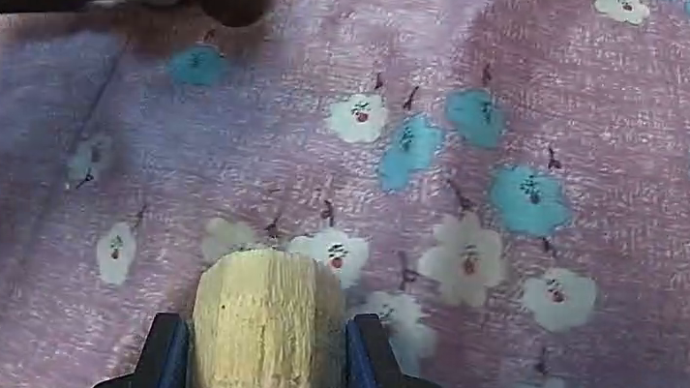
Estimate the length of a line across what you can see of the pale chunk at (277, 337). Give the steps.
Physical size ≈ 2.9 cm
Opposite edges: (191, 334), (345, 340)
Size in the image = √((345 − 191)² + (340 − 334)²) = 154 px
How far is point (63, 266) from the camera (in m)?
0.165
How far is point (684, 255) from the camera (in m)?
0.123
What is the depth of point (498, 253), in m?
0.138
